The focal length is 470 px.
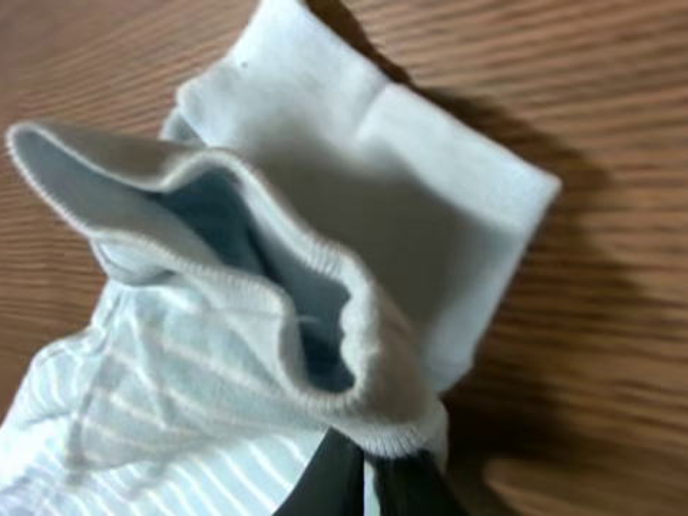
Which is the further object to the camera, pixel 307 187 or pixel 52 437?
pixel 52 437

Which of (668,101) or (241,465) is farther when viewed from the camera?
(241,465)

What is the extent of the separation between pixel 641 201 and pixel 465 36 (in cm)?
3.8

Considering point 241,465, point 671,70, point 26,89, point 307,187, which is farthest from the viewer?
point 26,89

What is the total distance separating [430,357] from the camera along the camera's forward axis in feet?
0.287

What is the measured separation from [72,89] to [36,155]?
0.052 m

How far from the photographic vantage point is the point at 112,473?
155 millimetres

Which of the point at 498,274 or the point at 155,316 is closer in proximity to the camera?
the point at 498,274

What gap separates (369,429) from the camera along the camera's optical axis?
0.075 metres

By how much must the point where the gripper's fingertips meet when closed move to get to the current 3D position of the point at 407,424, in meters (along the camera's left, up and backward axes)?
(-0.003, 0.007, 0.019)

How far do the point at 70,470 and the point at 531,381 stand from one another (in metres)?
0.156

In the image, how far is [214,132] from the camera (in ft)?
0.342

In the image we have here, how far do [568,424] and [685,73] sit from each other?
5.7cm

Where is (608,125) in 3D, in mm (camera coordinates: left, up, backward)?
(-39, 20, -65)

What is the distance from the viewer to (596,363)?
73 millimetres

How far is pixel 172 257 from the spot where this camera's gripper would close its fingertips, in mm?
55

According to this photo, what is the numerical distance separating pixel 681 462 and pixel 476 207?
51 millimetres

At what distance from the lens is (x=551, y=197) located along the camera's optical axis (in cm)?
7.1

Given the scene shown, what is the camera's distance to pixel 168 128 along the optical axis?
0.367ft

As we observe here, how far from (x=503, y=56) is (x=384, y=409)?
0.197 ft

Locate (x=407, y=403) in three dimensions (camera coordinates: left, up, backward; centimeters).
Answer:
(-1.1, -2.4, -7.7)

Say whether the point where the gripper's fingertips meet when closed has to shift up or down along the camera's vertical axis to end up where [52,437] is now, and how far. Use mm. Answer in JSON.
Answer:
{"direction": "down", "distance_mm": 26}

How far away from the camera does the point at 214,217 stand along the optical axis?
103 millimetres

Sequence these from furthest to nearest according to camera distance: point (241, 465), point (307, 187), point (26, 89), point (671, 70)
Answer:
point (26, 89)
point (241, 465)
point (307, 187)
point (671, 70)

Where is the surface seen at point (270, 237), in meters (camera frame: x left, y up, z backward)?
(0.015, 0.004, -0.095)

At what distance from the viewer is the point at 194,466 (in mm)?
135

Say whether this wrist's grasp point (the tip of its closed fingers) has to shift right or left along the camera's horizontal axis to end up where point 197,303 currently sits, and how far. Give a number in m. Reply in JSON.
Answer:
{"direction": "left", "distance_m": 0.043}
